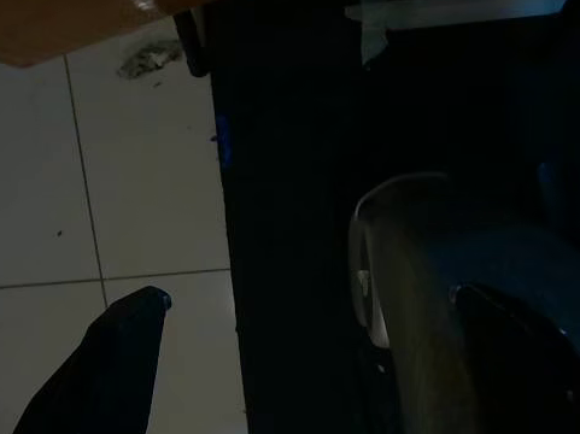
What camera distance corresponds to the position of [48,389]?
2.88 inches

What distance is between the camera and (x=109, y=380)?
0.08m

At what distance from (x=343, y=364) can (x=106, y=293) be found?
27.3 centimetres

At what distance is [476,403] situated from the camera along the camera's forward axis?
0.313ft

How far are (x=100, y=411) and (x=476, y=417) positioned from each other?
0.08m

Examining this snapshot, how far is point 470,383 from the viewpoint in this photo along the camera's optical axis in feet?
0.36

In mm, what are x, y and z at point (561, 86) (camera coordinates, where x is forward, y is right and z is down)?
(468, 254, -122)

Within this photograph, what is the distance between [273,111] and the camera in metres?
0.47

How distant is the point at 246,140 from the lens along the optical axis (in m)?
0.47

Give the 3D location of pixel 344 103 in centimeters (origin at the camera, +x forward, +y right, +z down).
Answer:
(46.5, 5.1, -10.6)

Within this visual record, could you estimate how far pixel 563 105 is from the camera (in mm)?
469

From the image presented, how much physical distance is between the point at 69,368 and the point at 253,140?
1.341 feet

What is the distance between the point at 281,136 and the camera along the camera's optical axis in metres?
0.47

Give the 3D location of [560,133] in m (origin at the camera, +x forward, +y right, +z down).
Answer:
(0.470, 0.254, -0.079)

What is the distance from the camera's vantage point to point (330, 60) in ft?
1.52
